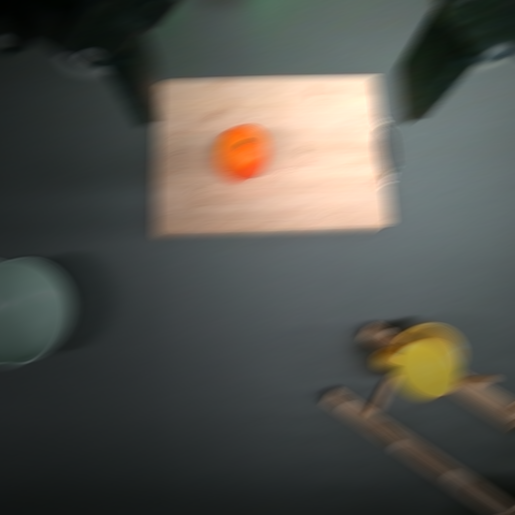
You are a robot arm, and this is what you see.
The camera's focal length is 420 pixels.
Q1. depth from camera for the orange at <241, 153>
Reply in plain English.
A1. As far as I can tell, the orange at <241, 153> is 53.8 cm from the camera.

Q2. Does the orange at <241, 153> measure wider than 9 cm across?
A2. No

